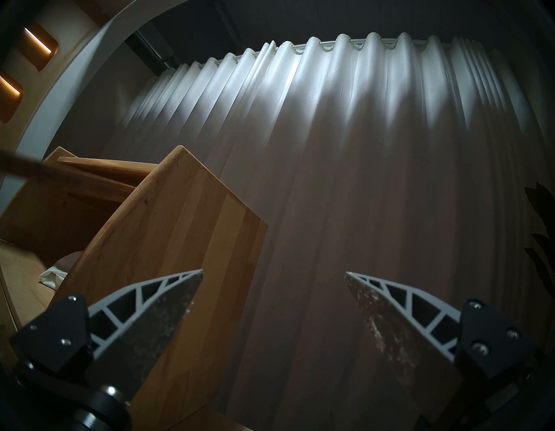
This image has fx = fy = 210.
### What's the camera's distance to the spot at [379, 407], in centimeters?
61.6 cm

### What's the camera's distance to the spot at [391, 116], in centimeters?
108.3 cm

### What's the camera's distance to the spot at [357, 89], in centimeters?
123.0 cm

### What's the camera's distance to the spot at [118, 300], in centimeters?
6.8 cm

### What's the camera's distance to the spot at [90, 114], in centimeters?
192.8 cm

